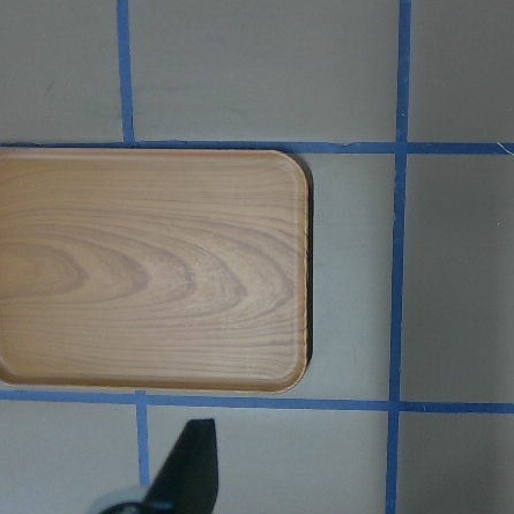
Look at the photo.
If the end effector travels 20 inches straight along where it's pointed, does it stop short of the tray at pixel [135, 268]? Answer: no
How should I move, left or right, to get my gripper in line with the tray? Answer in a sentence. Answer: With the gripper as reference, the tray sits to the left.
